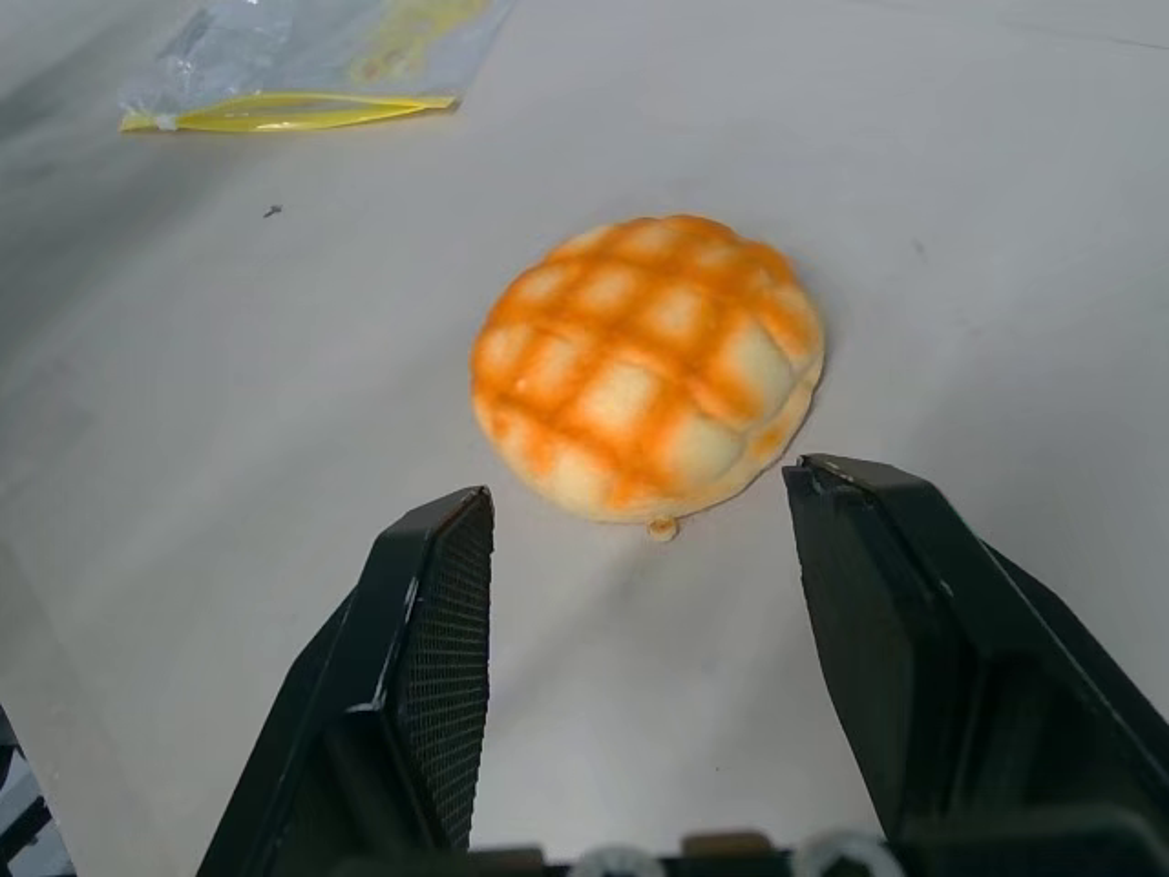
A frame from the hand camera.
Quick one: is the orange snack at (x=647, y=364) under 140 mm wide?
yes
Work out how far the orange snack at (x=647, y=364) is from the camera's viewpoint. Use millimetres.
175 mm
